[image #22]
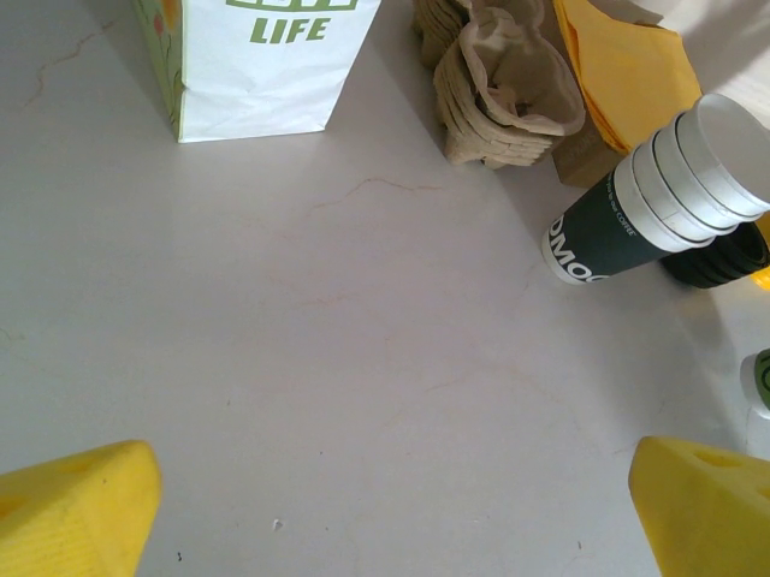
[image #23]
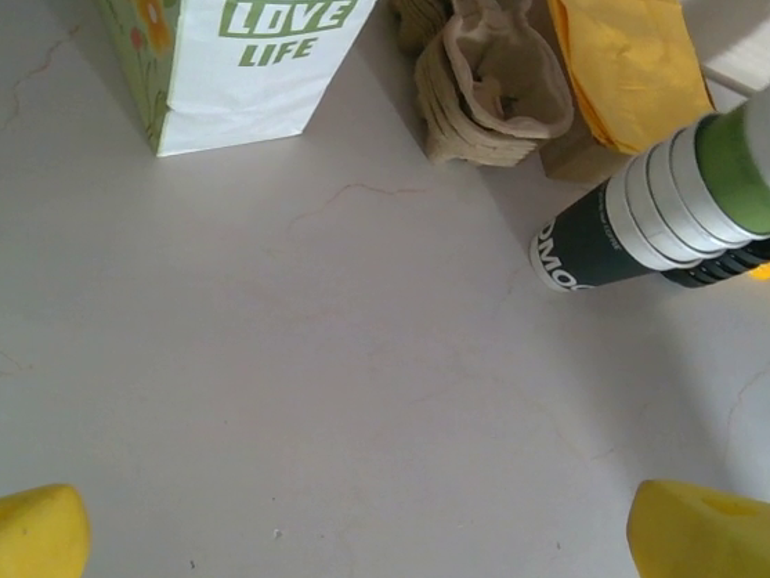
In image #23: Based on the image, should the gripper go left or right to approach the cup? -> right
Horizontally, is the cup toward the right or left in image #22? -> right
